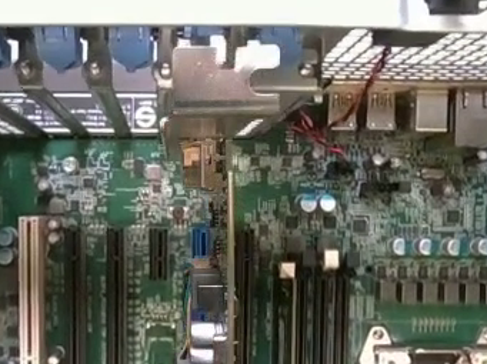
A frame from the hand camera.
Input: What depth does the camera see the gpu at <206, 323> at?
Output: I'd say 14.4 centimeters.
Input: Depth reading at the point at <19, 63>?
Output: It's 15.9 centimeters away.
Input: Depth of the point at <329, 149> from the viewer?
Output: About 27.8 centimeters from the camera.
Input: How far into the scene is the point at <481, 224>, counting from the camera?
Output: Somewhere near 29.3 centimeters.
